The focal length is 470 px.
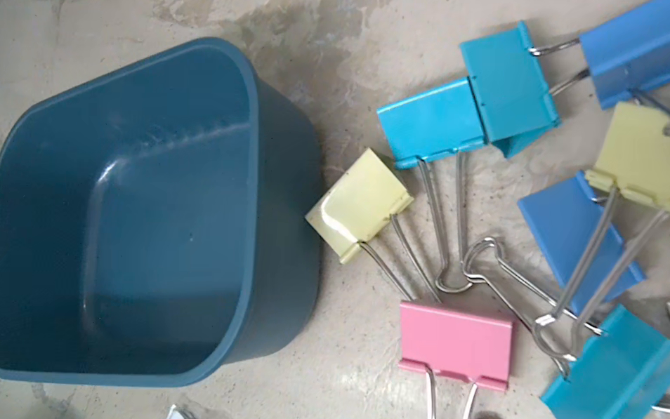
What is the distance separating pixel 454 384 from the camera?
0.720 feet

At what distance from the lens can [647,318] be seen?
0.174 metres

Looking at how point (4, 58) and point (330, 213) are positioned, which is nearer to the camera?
point (330, 213)

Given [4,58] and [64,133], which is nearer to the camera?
[64,133]

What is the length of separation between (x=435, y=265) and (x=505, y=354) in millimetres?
61

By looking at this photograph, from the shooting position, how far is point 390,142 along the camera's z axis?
0.250m

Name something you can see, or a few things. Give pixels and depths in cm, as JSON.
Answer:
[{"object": "pink clip", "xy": [456, 344], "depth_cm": 20.2}]

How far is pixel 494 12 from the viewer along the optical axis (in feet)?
0.797

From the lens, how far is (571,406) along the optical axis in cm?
17.0

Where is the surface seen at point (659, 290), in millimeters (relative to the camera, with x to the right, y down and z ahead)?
(135, 31, 174)

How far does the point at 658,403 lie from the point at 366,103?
8.13 inches

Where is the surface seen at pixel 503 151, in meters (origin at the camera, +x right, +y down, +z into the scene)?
(0.082, -0.026, 0.219)

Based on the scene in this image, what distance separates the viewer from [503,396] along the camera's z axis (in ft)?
0.666

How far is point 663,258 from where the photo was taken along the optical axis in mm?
175

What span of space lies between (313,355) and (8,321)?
0.226 metres

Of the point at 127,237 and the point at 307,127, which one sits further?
the point at 127,237

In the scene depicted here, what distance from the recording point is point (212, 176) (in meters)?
0.351

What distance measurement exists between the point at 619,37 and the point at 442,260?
0.396 ft
